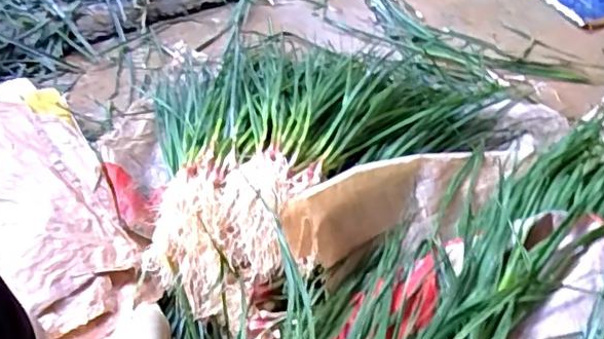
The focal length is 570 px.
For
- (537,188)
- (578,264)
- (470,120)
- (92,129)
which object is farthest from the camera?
(92,129)

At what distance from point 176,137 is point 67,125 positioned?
0.768 feet

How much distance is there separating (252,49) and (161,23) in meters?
0.27

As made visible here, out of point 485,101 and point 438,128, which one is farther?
point 485,101

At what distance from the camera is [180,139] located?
3.460 ft

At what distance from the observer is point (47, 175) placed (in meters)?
0.98

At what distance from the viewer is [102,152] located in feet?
3.31

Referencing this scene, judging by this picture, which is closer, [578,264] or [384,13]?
[578,264]

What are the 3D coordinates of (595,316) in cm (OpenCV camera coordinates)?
(29.7, 14.9, 58.6)

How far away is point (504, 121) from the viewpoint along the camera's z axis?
1.00 meters

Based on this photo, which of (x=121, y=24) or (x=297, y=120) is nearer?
(x=297, y=120)

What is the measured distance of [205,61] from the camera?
1.29 meters

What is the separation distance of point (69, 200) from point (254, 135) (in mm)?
331

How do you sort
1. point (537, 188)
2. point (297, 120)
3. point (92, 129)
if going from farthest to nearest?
point (92, 129) → point (297, 120) → point (537, 188)

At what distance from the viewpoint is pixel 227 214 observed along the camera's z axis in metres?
0.79

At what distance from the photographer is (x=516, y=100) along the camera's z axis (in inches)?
40.83

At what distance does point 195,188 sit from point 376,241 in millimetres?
264

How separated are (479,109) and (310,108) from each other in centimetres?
31.0

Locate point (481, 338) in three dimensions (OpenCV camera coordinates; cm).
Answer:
(17.8, 16.8, 57.5)

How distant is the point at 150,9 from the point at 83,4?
0.16m

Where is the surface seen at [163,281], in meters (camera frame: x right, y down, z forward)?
(-0.208, 0.169, 0.865)

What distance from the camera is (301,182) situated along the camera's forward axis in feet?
2.58

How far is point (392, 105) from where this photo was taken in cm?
98.4
